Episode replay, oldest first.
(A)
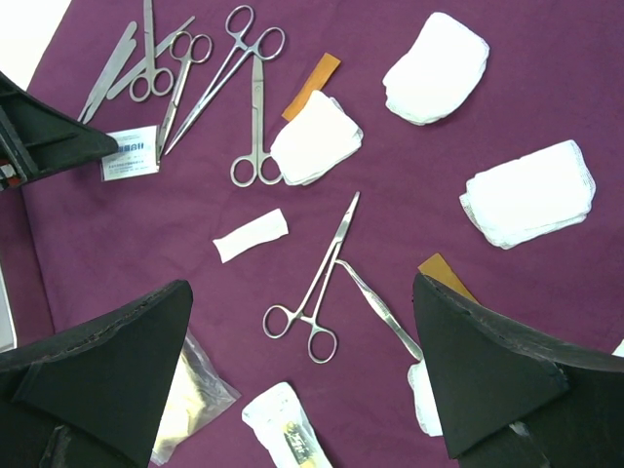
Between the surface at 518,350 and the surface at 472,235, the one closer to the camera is the surface at 518,350.
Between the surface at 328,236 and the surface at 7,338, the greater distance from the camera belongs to the surface at 7,338.
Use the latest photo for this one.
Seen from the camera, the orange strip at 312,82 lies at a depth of 32.7 centimetres.
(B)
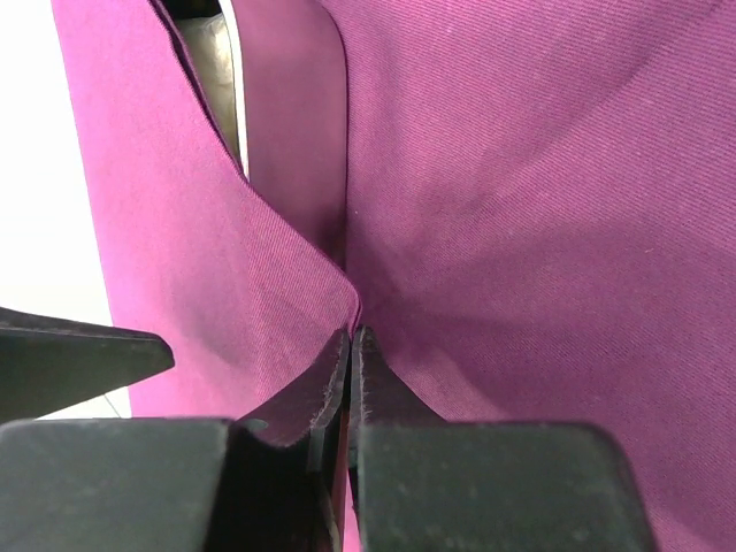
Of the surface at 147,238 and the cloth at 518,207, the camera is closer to the cloth at 518,207.
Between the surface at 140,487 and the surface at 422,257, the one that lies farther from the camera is the surface at 422,257.
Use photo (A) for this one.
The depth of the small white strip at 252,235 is 33.5 centimetres.
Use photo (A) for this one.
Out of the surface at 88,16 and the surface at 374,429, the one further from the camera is the surface at 88,16.
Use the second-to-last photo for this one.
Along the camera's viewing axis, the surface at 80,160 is 32.7 centimetres out.
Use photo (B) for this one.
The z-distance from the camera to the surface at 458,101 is 12.5 centimetres.
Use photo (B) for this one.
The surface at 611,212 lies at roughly 10.7 centimetres from the camera.
